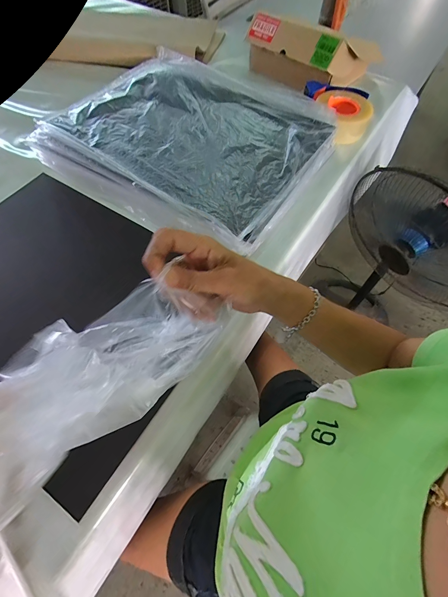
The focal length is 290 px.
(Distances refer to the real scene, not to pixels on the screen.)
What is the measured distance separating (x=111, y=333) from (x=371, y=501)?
0.235 meters

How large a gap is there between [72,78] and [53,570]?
1084mm

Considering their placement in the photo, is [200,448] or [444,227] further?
[200,448]

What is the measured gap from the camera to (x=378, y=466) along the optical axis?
0.190 m

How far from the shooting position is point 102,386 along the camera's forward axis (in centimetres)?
22.9

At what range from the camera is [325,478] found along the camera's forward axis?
218 mm

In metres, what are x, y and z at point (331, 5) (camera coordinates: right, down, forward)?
(0.313, -0.856, 0.845)

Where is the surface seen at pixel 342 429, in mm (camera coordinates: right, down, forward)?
(96, 107, 235)

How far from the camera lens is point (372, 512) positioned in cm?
17.2

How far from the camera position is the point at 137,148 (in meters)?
0.592

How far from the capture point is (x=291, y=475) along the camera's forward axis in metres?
0.245

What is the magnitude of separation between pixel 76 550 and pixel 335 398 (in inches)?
13.03

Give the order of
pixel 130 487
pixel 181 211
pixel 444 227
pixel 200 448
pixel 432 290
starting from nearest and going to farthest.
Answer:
pixel 130 487, pixel 181 211, pixel 444 227, pixel 432 290, pixel 200 448

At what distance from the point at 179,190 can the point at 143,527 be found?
0.644m

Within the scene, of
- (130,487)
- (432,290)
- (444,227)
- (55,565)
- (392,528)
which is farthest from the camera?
(432,290)

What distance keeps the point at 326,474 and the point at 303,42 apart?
2.922 ft

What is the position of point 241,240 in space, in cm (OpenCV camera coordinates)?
(2.9, -9.7, 47.9)

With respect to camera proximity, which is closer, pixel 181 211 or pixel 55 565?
pixel 55 565

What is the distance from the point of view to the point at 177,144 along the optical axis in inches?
23.59

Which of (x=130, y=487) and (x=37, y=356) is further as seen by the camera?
(x=130, y=487)

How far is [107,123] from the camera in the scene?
0.630 metres

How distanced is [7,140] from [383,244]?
0.943 meters

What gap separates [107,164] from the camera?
547 millimetres
